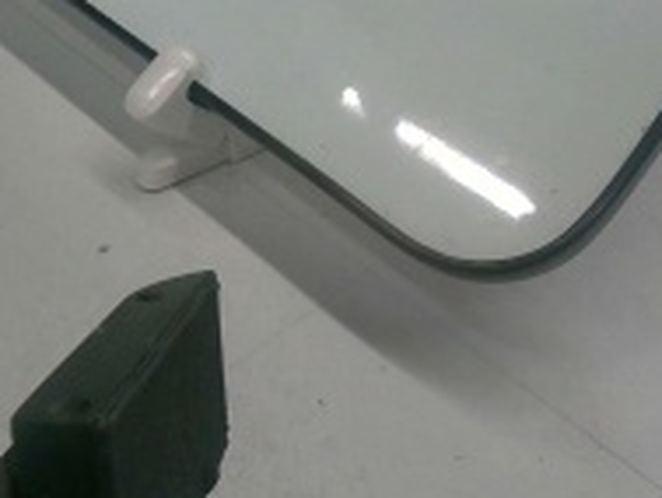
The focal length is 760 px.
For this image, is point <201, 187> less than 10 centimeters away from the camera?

No

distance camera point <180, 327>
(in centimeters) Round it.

I'd estimate 9 centimeters.

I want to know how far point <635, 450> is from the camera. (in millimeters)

Maybe 171 millimeters.

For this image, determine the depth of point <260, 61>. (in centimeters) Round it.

Looks like 20 centimeters.

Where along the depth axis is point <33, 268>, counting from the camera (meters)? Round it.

Close to 0.20 meters.

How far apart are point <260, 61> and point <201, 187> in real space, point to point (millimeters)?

I'd say 43 millimeters.

